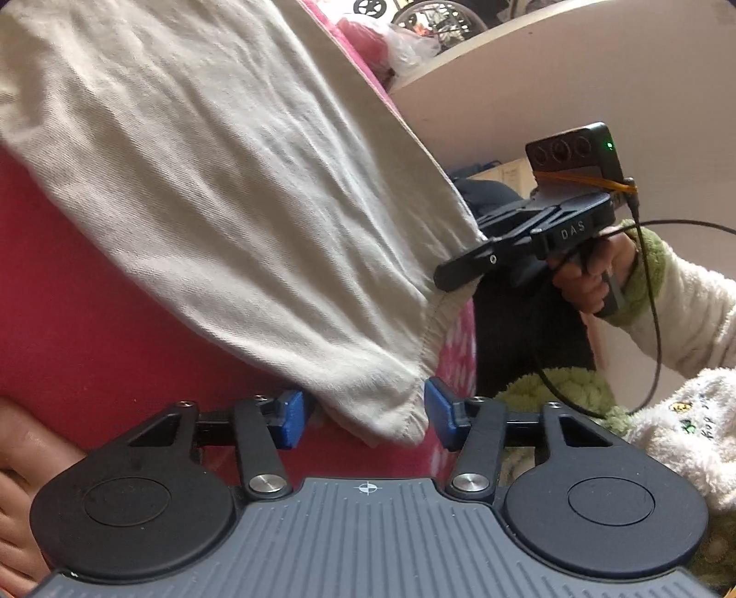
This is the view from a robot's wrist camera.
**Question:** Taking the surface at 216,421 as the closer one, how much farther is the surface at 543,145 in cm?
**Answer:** 17.8 cm.

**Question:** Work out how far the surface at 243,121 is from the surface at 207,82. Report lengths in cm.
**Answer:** About 2.5 cm apart.

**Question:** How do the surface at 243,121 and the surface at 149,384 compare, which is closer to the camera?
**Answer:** Pretty sure it's the surface at 149,384.

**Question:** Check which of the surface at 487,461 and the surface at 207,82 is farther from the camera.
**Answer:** That would be the surface at 207,82.

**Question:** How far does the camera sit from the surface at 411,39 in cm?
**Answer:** About 104.6 cm from the camera.

